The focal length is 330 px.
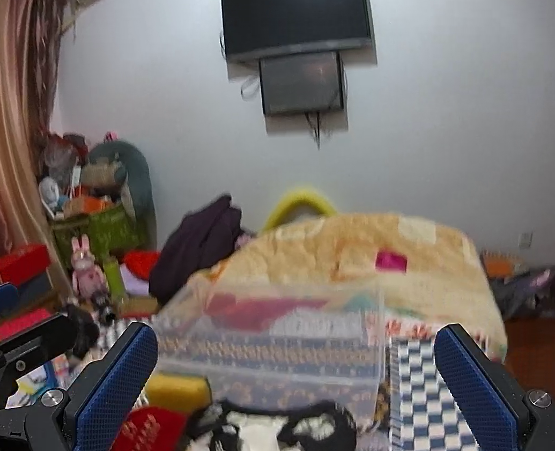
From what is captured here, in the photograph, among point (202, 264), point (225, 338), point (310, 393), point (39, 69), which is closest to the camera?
point (310, 393)

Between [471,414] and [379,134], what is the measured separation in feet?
5.245

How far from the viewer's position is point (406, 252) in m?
0.833

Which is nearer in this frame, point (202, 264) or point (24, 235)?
point (202, 264)

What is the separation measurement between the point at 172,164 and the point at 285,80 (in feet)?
2.615

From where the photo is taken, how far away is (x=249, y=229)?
184.1cm

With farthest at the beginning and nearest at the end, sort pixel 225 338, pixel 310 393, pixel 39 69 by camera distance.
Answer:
pixel 39 69, pixel 225 338, pixel 310 393

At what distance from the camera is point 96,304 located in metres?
1.040

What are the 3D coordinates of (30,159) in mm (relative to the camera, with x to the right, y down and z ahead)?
(-1542, -425, 1619)

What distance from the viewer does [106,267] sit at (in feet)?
3.569

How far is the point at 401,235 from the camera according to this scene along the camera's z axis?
0.871 meters

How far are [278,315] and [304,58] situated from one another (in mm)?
1335

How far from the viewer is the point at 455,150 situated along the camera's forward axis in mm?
1458

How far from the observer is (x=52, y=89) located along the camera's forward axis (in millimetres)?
1749

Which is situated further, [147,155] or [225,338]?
[147,155]

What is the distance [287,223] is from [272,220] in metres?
0.078

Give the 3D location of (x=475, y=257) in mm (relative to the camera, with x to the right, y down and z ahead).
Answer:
(550, 85, 802)

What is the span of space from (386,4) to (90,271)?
177.0 cm

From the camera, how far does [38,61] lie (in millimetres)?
1554

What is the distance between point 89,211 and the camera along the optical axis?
152.2 cm

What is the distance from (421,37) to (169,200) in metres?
1.642

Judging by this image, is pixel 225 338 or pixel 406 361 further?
pixel 225 338

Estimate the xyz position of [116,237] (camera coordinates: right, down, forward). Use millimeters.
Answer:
(-877, 61, 1660)
